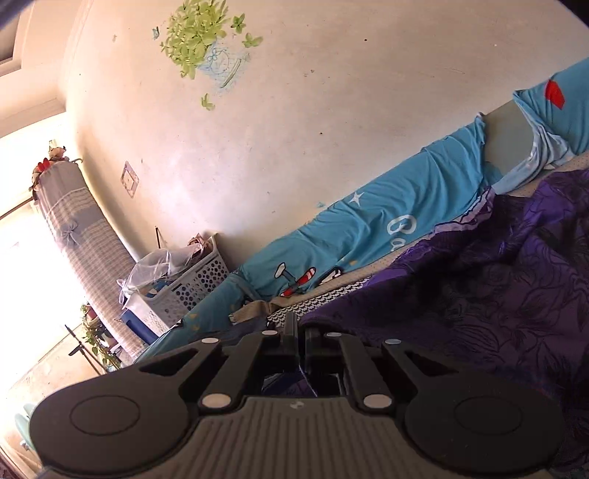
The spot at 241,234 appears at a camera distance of 0.995 metres.
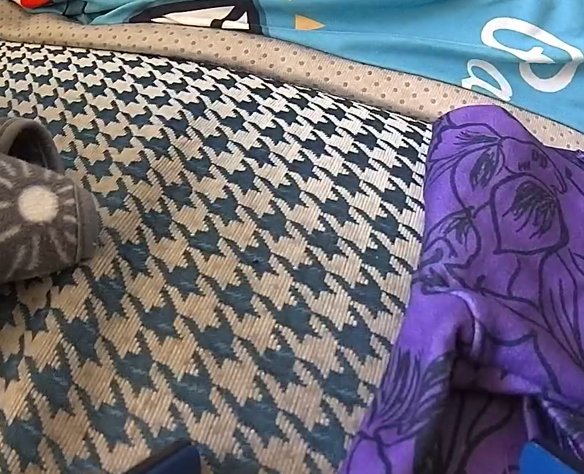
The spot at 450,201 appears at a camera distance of 0.213 metres.
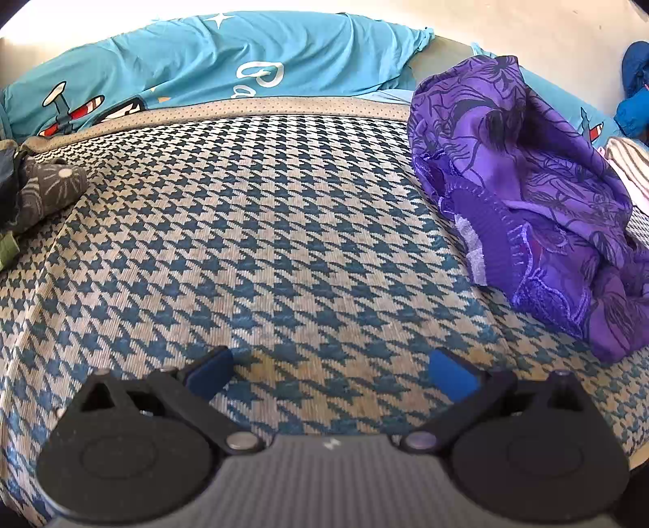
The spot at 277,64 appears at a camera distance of 0.369 metres.
